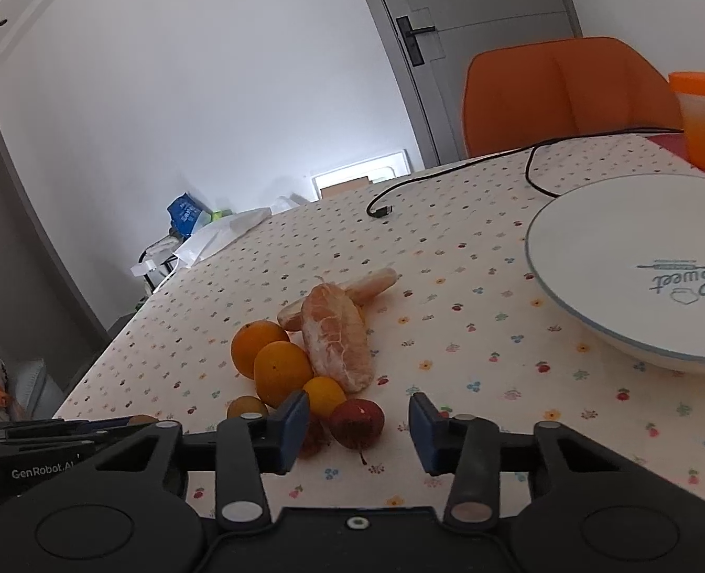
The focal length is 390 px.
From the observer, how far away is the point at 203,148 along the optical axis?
182.3cm

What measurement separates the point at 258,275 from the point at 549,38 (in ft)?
5.481

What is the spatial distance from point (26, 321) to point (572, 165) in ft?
9.279

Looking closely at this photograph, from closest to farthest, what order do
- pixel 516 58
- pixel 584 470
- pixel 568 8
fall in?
pixel 584 470 < pixel 516 58 < pixel 568 8

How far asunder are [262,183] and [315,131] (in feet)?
1.273

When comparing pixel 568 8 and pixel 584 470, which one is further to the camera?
pixel 568 8

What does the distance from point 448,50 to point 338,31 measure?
0.477 m

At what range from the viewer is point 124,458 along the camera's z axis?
0.231 feet

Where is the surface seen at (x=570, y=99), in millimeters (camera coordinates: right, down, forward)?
(431, -380, 630)

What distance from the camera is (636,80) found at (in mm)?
532

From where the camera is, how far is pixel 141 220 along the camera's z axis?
6.887ft

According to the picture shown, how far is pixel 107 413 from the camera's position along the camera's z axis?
0.286 metres

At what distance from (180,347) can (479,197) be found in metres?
0.340

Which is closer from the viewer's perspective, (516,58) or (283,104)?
(516,58)

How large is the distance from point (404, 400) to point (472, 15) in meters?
1.709

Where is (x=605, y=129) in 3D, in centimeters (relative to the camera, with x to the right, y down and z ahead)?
(49.4, -31.7, 60.7)

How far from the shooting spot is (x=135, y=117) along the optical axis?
1.755 meters

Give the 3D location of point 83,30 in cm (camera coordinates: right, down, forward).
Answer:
(-153.5, -149.3, 146.6)

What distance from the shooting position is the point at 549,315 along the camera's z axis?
0.209 metres

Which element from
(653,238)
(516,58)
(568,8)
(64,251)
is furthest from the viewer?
(64,251)

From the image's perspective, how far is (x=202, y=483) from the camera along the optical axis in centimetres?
18.5

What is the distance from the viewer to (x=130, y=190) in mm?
1998

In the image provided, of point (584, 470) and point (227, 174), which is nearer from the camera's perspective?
point (584, 470)
